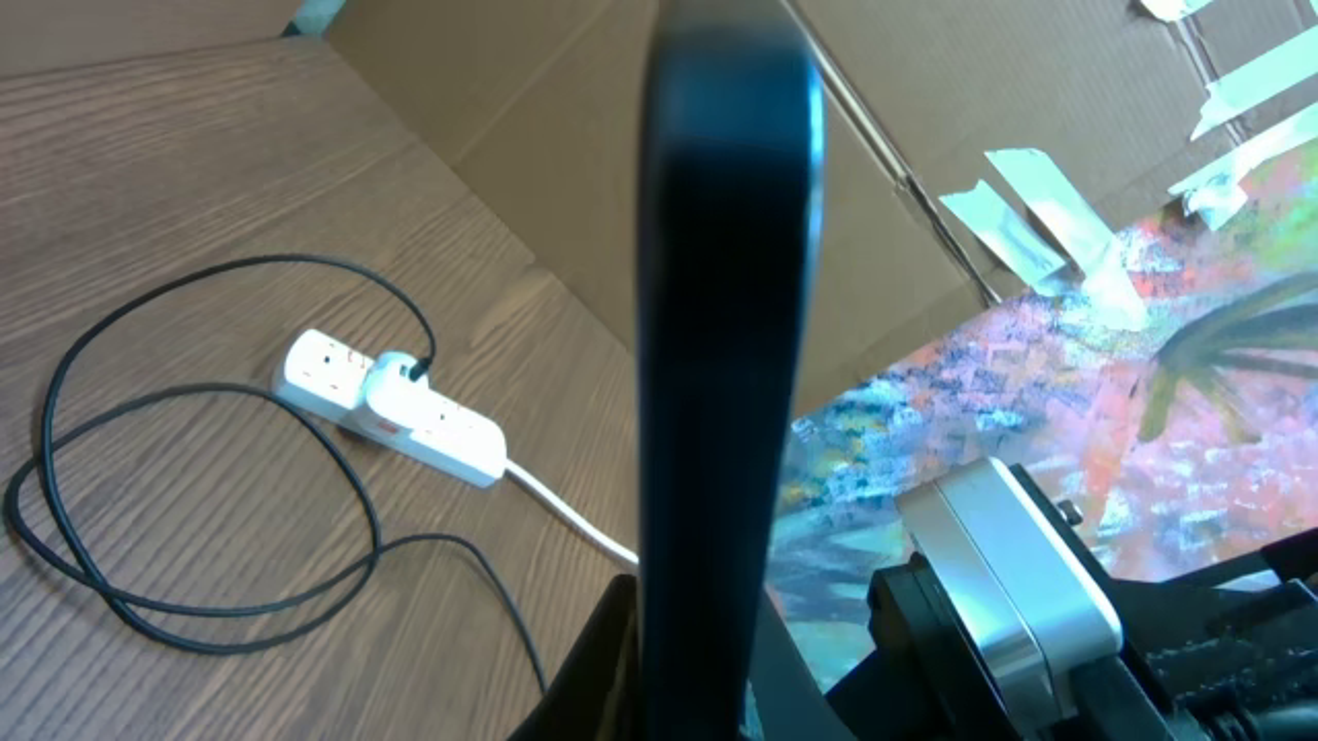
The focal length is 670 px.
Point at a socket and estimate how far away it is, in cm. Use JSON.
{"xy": [344, 387], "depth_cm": 52.2}
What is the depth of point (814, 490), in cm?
111.0
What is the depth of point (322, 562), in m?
0.465
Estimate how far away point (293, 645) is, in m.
0.422
